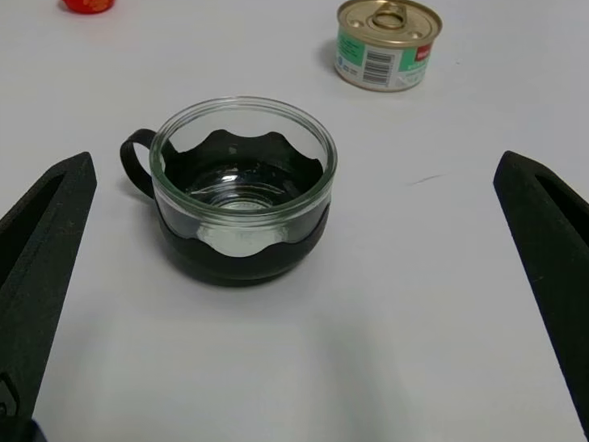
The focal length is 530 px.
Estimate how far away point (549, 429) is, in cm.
18.2
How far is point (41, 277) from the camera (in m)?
0.088
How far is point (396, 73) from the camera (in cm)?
32.8
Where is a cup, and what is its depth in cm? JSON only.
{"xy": [241, 161], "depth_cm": 25.4}
